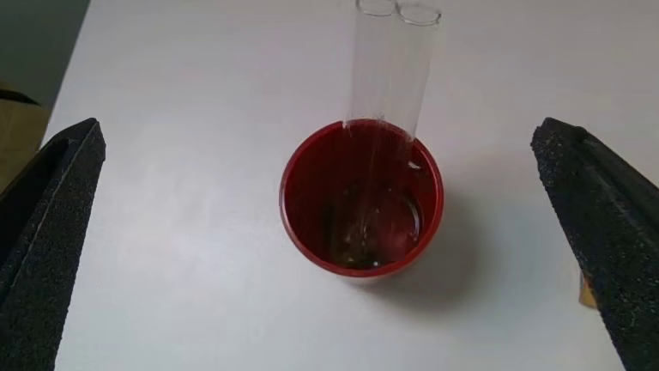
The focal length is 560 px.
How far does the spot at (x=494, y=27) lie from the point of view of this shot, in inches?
It's about 15.8 inches away.

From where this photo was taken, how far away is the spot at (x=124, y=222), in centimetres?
The camera is 39.8 centimetres from the spot at (x=124, y=222).

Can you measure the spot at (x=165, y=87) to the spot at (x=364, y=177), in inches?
Roughly 7.1 inches in a straight line.

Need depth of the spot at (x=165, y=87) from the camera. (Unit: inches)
Roughly 16.7 inches.

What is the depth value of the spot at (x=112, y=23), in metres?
It's about 0.447 metres away.

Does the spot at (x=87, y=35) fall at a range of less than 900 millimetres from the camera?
yep

